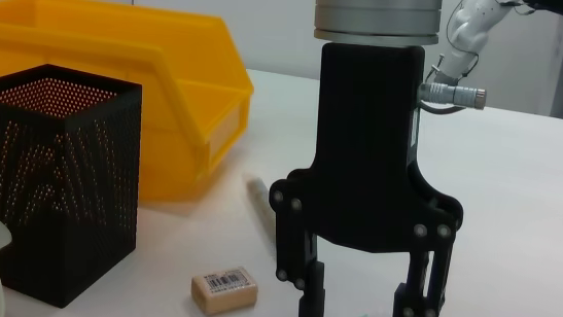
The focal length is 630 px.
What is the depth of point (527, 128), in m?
0.700
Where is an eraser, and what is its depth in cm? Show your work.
Location: (224, 290)
Edges: (193, 298), (256, 284)
Size in pixels = sqrt((256 - 193)^2 + (298 - 284)^2) = 65 px
Real size ≈ 3.6 cm
Distance from the camera = focal length * real size / size in pixels = 630 * 3.6 / 65 = 34.9 cm
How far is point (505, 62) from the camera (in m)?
2.348
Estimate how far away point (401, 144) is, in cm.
23.2
